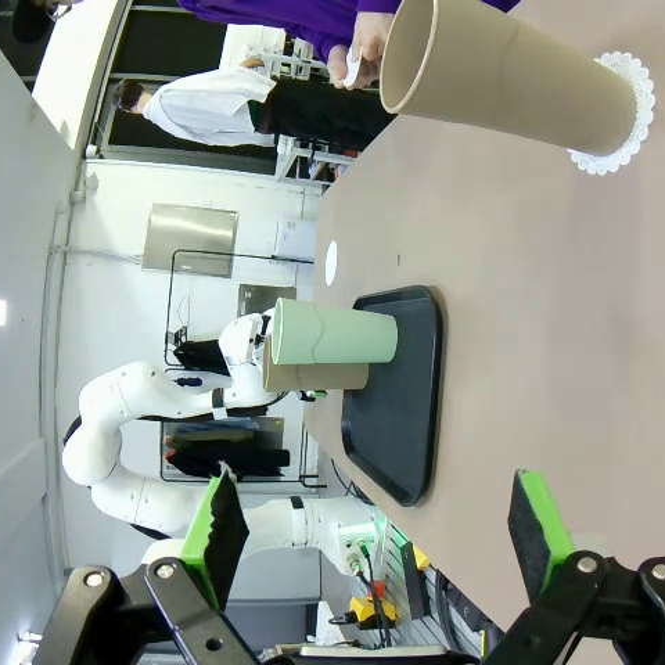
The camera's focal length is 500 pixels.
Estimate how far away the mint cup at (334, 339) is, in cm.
64.2
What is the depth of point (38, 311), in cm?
328.6
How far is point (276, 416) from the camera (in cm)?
435.6
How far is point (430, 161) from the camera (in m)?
0.60
